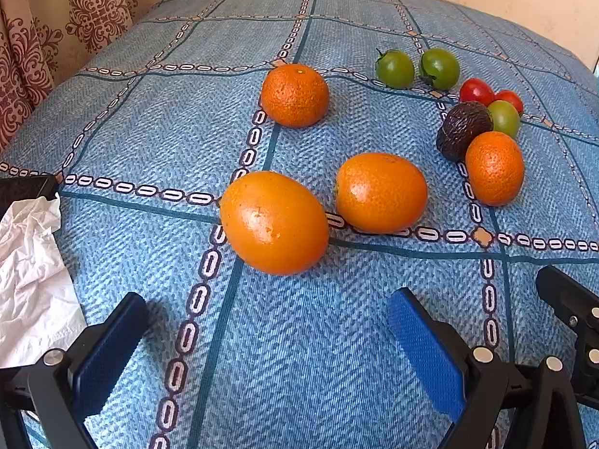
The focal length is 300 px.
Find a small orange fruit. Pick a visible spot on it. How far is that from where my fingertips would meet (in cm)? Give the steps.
Where the fingertips would meet: pixel (266, 286), depth ≈ 13.1 cm
Small orange fruit: pixel (295, 94), depth ≈ 14.7 cm
Ahead = object depth - fingertip depth = 14.7 - 13.1 = 1.6 cm
Right of the fingertips ≈ 1.5 cm
Down from the fingertips ≈ -9.5 cm
Total distance = sqrt(ahead^2 + right^2 + down^2) = sqrt(1.6^2 + 1.5^2 + (-9.5)^2) = 9.7 cm
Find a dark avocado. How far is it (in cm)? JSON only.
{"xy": [467, 120], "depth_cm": 12.5}
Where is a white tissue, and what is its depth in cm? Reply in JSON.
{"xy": [33, 296], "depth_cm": 10.3}
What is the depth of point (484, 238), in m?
0.118
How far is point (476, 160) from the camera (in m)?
0.120
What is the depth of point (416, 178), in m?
0.114
